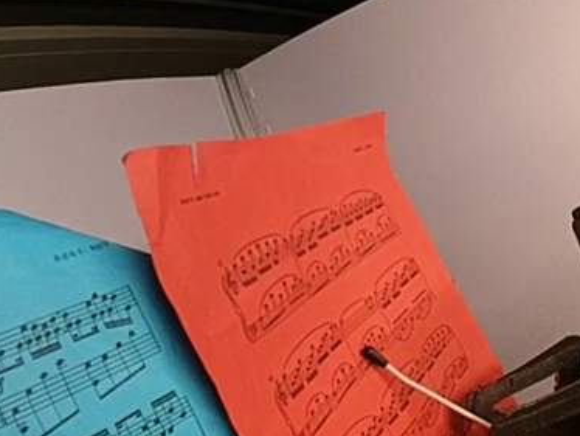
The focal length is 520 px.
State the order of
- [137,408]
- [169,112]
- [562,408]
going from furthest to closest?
[169,112]
[562,408]
[137,408]

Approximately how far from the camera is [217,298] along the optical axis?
0.179 meters

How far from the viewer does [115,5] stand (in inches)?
115.69

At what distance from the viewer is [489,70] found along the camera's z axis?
634 mm

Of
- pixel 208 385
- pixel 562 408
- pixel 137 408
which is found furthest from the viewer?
pixel 562 408

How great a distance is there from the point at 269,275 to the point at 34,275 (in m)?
0.093

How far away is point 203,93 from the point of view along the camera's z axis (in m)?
0.838

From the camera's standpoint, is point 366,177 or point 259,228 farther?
point 366,177

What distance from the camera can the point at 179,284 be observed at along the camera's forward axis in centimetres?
16.6

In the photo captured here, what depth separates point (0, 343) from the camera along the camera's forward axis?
0.128 metres

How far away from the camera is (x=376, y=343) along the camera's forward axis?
9.60 inches

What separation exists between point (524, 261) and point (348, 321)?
20.51 inches

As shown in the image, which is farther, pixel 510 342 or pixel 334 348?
pixel 510 342

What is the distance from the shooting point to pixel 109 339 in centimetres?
15.1

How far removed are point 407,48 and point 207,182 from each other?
0.584 m

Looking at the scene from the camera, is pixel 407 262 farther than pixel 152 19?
No

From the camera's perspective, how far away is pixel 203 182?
190 mm

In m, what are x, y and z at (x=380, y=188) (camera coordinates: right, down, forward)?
(0.053, -0.017, 0.304)

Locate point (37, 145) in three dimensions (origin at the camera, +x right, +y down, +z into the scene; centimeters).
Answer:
(-30.8, -8.6, 58.4)

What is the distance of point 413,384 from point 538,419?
6.8cm

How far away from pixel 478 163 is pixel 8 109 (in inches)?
24.02

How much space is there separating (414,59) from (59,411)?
667mm

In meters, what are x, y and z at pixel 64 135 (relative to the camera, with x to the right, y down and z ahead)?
(-0.286, -0.101, 0.615)
